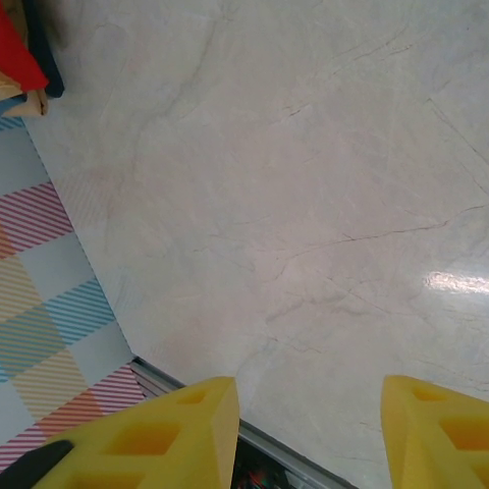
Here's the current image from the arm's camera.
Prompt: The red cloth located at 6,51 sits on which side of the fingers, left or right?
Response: Left.

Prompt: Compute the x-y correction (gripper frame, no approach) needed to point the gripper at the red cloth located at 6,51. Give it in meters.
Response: 0.236 meters left; 0.072 meters up.

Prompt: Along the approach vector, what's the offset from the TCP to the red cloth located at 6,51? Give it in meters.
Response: ~0.280 meters.

